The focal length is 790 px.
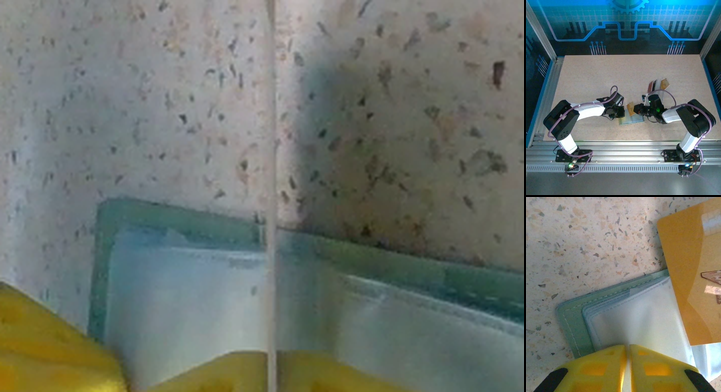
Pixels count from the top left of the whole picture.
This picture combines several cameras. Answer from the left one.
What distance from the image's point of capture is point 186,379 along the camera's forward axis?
0.279 feet

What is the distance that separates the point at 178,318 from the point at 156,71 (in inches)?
2.13

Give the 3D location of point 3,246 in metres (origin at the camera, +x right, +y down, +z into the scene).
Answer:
(-0.079, 0.015, 0.243)

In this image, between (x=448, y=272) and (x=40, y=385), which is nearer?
(x=448, y=272)

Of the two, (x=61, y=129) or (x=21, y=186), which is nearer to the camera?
(x=61, y=129)

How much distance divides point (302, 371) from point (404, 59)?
51 millimetres

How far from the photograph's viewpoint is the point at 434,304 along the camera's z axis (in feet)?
0.352

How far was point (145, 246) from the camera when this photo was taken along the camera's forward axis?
0.164 metres

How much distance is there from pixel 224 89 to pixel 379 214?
0.046 m

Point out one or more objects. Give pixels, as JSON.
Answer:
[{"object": "gold card", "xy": [271, 167]}]

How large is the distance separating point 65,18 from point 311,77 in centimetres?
10.3

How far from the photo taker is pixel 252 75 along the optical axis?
145mm

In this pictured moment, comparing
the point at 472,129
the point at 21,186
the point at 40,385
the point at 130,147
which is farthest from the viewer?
the point at 21,186

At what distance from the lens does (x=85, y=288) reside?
198 mm

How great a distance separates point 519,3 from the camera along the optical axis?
3.94 inches

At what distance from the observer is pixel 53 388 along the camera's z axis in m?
0.143

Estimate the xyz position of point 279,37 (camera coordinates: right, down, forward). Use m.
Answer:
(0.003, -0.028, 0.139)

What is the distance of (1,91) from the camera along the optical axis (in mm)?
247
